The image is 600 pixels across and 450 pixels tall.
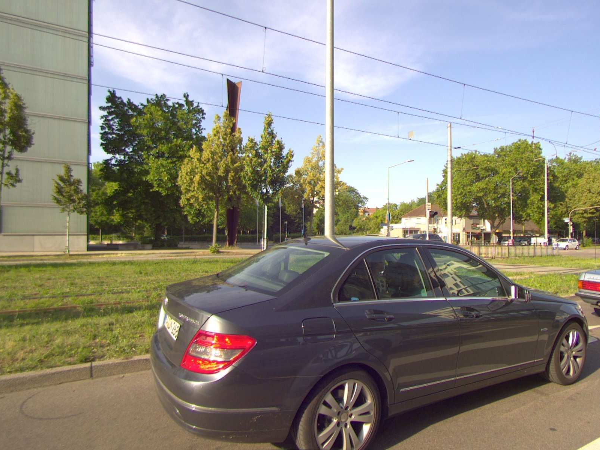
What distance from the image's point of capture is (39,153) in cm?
3077

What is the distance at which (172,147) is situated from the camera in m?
36.2

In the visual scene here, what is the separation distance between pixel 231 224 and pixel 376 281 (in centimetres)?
3825

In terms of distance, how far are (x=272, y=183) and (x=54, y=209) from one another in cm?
2384

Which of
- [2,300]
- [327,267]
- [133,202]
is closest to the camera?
[327,267]

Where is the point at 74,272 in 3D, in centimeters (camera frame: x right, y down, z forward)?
(-730, 147, 1196)

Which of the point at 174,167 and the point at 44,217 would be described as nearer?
the point at 44,217

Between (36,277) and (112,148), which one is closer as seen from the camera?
(36,277)

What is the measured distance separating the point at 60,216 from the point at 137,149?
43.4 ft

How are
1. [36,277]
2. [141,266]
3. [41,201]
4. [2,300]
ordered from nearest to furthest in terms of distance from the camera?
[2,300] → [36,277] → [141,266] → [41,201]

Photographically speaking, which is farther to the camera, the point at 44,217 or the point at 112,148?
the point at 112,148

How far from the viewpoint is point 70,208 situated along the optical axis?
27.2 meters

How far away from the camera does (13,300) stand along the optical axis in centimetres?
743

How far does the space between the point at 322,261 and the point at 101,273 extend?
38.3ft

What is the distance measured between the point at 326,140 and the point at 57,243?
32.7 metres

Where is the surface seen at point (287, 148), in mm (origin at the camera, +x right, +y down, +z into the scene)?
(-533, -3205, 16198)

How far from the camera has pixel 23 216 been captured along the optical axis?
1187 inches

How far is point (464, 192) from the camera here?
57.3m

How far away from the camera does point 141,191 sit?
120ft

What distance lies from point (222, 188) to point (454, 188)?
40204 mm

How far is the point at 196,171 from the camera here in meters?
28.2

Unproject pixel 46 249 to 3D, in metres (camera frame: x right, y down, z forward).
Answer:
(-20.90, 1.91, 30.58)

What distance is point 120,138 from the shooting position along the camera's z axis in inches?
1505
